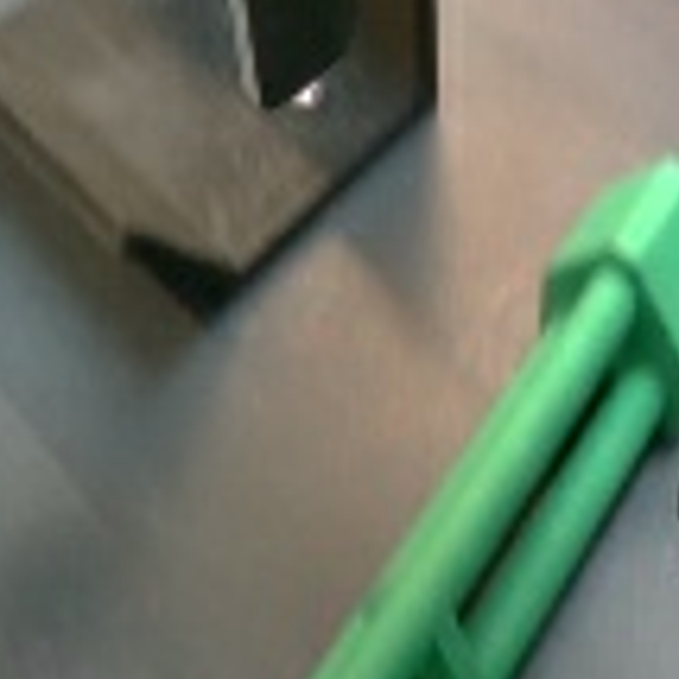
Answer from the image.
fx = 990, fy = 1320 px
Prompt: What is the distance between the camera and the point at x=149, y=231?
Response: 236 millimeters

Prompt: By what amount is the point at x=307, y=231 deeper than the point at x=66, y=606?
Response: 51 millimeters

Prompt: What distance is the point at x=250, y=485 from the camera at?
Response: 235 millimeters

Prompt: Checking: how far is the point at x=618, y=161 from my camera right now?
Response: 278 millimeters

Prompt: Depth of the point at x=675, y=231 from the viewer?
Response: 213 millimeters

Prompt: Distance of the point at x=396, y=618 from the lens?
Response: 180 millimeters

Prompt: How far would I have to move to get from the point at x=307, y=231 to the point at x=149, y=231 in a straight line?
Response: 53 millimeters

